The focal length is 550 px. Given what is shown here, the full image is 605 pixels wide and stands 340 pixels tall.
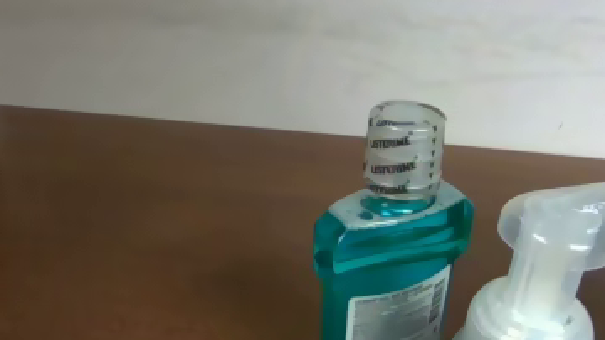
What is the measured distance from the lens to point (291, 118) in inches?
25.49

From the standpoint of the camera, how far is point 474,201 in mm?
508

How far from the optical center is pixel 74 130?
651mm

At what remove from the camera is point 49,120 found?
0.677 metres

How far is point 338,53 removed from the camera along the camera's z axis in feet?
1.977

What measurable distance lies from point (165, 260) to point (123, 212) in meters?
0.087

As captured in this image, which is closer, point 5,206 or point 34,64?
point 5,206

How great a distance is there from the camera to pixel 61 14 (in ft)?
2.139

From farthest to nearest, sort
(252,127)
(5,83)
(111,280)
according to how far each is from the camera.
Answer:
1. (5,83)
2. (252,127)
3. (111,280)

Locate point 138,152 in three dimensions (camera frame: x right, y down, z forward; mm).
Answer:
(-177, -19, 599)

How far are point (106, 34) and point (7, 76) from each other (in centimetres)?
15.8

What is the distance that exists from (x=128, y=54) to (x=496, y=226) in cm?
45.7

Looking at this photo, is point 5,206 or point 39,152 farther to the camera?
point 39,152

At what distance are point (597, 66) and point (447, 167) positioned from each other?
0.183 metres

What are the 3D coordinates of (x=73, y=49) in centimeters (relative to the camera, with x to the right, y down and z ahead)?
(-27.4, -14.3, 66.7)

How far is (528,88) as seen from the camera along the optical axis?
22.63 inches

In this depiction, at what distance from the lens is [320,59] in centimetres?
61.0

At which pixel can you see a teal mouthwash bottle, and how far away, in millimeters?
[385,292], 237 millimeters
